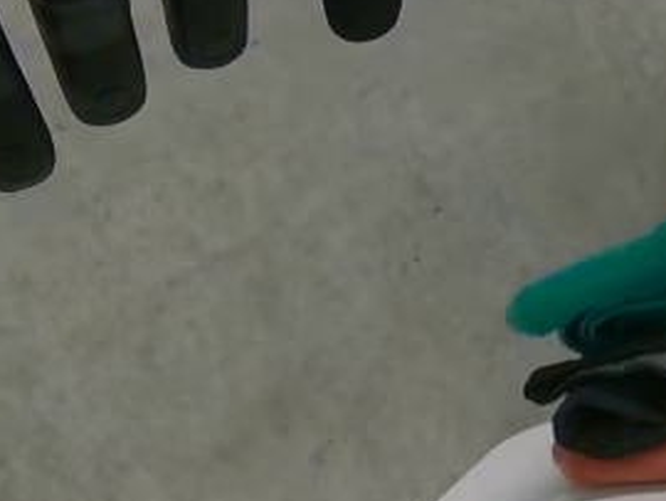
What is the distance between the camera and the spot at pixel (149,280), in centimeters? approximately 79.4 cm
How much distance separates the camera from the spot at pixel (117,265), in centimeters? approximately 78.1 cm
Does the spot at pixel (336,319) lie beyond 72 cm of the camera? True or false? true
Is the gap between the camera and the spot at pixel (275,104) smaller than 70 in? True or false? true
